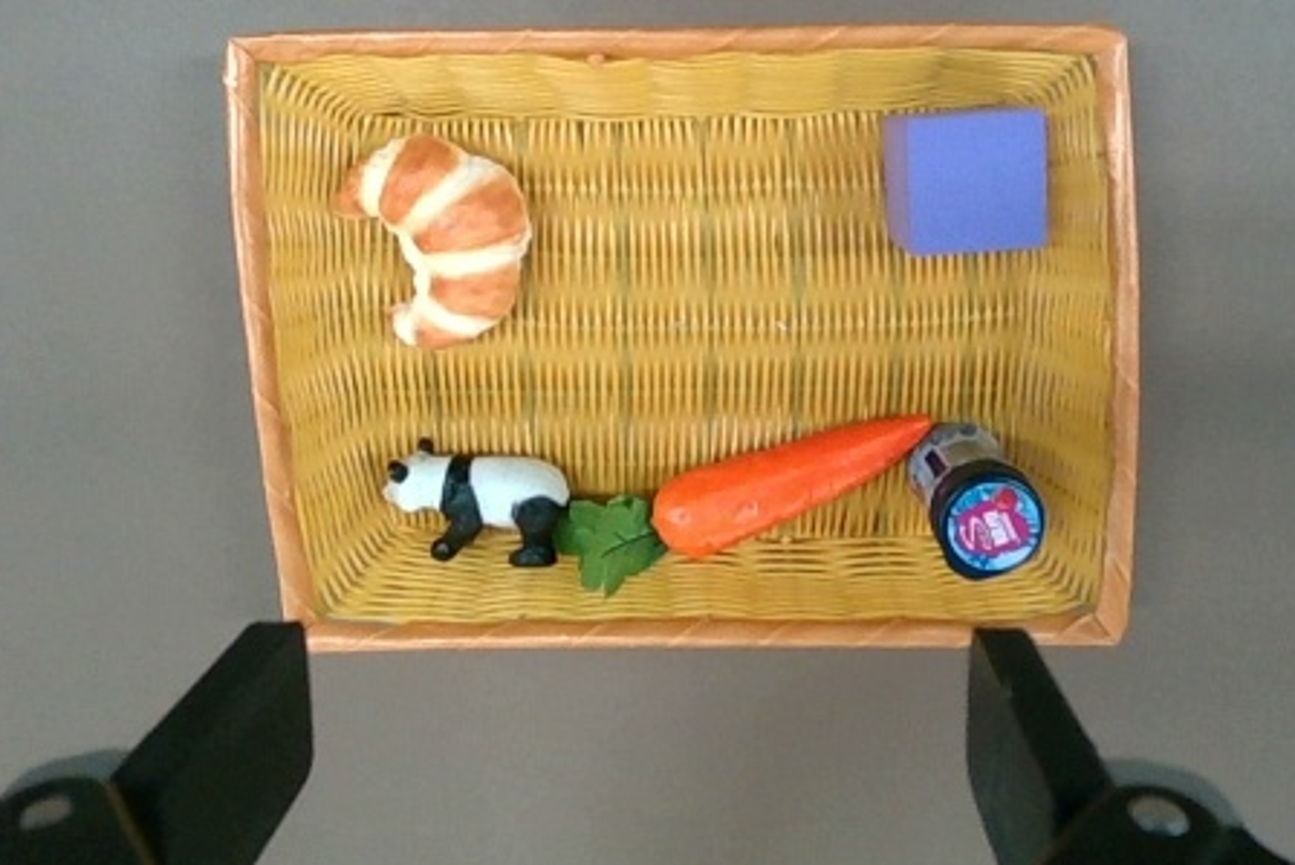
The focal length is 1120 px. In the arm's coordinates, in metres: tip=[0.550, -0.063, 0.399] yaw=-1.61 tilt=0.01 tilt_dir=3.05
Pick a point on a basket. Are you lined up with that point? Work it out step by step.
Basket: pixel (721, 302)
Going straight down, the gripper lands at: (689, 316)
Error right in the picture ≈ 0.016 m
Error up in the picture ≈ 0.007 m
Picture right, in the arm's axes = (cos(yaw), sin(yaw)) = (cos(-1.61), sin(-1.61)) = (-0.039, -0.999)
Picture up, in the arm's axes = (-sin(yaw), cos(yaw)) = (0.999, -0.039)
Move = error right × picture right + error up × picture up = 0.016 × (-0.039, -0.999) + 0.007 × (0.999, -0.039) = (0.006, -0.016) m
New position = tip + move = (0.550, -0.063) + (0.006, -0.016) = (0.556, -0.079) m
Distance to move = √(0.006² + (-0.016)²) = 0.017 m
Lined up (within 0.02 m)? 0.017 < 0.02, so yes
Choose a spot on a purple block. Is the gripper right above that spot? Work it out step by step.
Purple block: pixel (966, 172)
Going straight down, the gripper lands at: (689, 316)
Error right in the picture ≈ 0.123 m
Error up in the picture ≈ 0.070 m
Picture right, in the arm's axes = (cos(yaw), sin(yaw)) = (cos(-1.61), sin(-1.61)) = (-0.039, -0.999)
Picture up, in the arm's axes = (-sin(yaw), cos(yaw)) = (0.999, -0.039)
Move = error right × picture right + error up × picture up = 0.123 × (-0.039, -0.999) + 0.070 × (0.999, -0.039) = (0.065, -0.126) m
New position = tip + move = (0.550, -0.063) + (0.065, -0.126) = (0.615, -0.189) m
Distance to move = √(0.065² + (-0.126)²) = 0.142 m
Lined up (within 0.02 m)? 0.142 ≥ 0.02, so no
